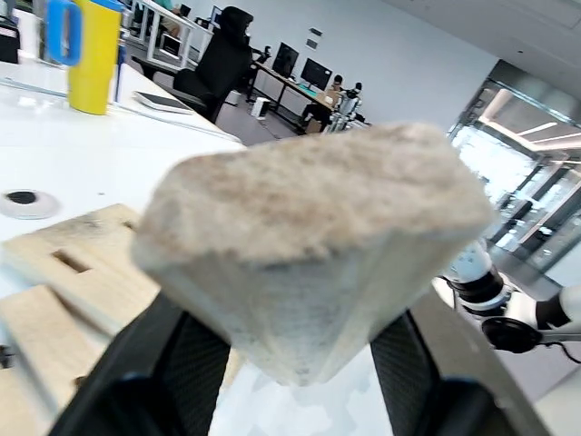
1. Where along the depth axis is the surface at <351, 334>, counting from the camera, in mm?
67 millimeters
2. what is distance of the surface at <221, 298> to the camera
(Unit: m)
0.052 meters
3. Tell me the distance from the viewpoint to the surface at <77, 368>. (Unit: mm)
203 millimeters
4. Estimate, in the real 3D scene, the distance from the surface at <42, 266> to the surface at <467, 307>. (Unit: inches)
19.7 inches
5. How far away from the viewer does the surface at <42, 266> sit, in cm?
25.0 centimeters
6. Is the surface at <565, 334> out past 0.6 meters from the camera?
no
